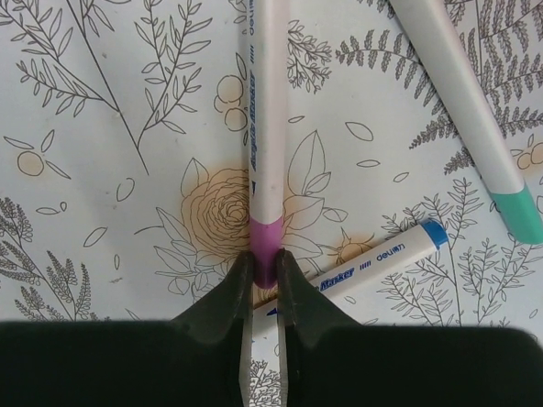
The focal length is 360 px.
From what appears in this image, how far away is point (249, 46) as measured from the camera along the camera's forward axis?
0.394ft

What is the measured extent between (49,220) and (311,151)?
0.104 metres

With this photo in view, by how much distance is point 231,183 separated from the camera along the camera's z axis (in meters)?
0.139

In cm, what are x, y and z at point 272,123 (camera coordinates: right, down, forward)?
(0.0, -2.7, 12.0)

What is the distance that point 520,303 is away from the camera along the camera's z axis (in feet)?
0.576

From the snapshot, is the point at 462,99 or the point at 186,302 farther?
the point at 186,302

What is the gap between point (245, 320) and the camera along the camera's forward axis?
0.102 metres

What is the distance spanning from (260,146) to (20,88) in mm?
82

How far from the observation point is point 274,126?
0.121m

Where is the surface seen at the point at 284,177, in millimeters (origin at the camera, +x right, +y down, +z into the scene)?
(5, -10, 140)

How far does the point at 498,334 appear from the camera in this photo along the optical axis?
1.30 inches

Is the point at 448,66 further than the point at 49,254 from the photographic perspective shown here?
No

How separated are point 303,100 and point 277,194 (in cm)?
3.5

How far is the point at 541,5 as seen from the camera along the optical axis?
0.406 ft

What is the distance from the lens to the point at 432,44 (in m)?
0.117

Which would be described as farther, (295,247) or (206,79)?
(295,247)

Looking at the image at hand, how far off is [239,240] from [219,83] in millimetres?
61

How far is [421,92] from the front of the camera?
13.1cm

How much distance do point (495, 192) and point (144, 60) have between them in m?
0.141

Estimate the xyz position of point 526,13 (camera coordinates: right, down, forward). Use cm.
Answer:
(8.7, -6.5, 12.4)
